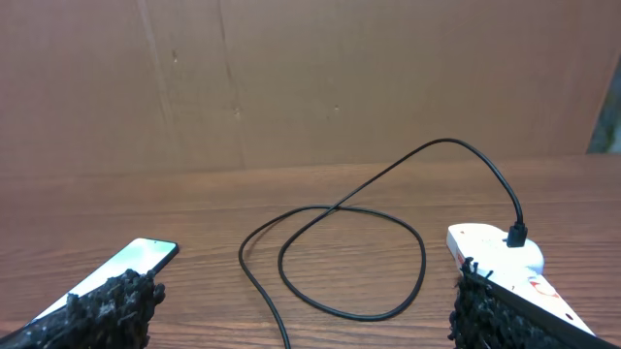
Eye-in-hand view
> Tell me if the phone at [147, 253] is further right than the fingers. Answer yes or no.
No.
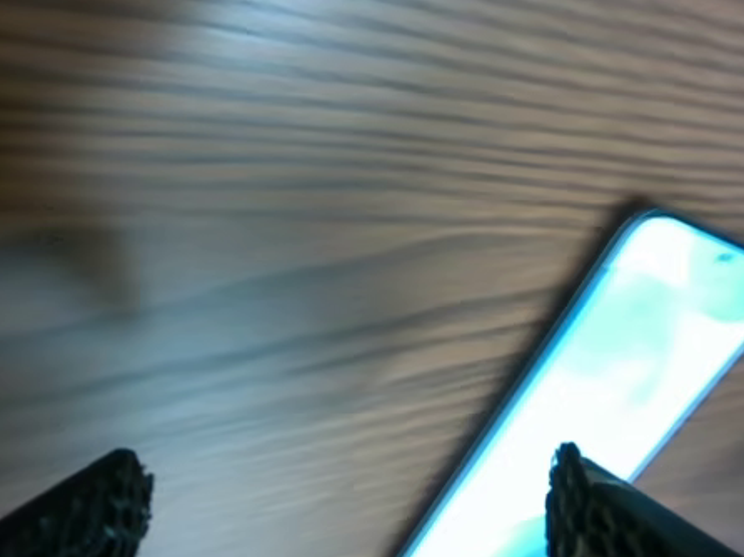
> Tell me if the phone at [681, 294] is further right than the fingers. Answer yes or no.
Yes.
